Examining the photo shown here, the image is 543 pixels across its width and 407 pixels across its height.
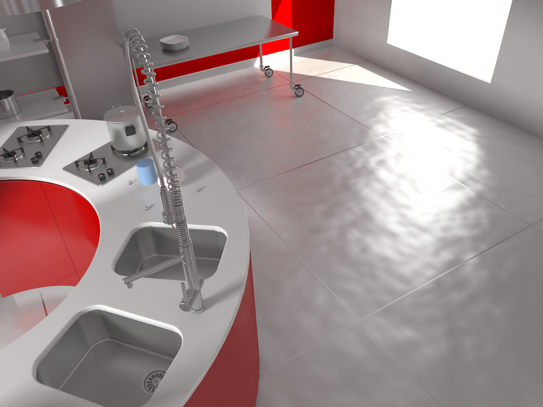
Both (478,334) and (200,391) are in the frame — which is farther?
(478,334)

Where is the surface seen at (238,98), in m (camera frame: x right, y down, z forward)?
(-0.35, -1.11, 5.00)

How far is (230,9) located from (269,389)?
395cm

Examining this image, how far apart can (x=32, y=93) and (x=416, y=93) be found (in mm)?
3889

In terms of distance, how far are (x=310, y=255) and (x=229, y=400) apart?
4.85 feet

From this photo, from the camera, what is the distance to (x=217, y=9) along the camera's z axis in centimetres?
484

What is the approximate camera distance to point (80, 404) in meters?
1.35

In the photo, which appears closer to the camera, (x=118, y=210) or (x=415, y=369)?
(x=118, y=210)

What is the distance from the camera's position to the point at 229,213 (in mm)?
2025

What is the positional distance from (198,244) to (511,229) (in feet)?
7.47

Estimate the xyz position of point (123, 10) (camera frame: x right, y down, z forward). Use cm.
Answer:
(-138, -179, 437)

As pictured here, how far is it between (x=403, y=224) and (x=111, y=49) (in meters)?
3.12

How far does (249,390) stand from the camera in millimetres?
1972

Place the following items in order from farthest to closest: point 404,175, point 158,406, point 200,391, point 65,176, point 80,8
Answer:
point 80,8
point 404,175
point 65,176
point 200,391
point 158,406

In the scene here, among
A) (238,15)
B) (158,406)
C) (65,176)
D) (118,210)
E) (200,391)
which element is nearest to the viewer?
(158,406)

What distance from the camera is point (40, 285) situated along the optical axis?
278cm

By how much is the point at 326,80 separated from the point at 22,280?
3.78m

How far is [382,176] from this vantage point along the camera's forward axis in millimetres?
3754

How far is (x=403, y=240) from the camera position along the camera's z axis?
3.15 metres

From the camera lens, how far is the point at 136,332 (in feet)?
5.44

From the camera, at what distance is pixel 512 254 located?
3.01 meters

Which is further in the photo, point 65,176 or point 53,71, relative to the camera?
point 53,71

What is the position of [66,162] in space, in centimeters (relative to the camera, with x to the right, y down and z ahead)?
(-105, -21, 240)
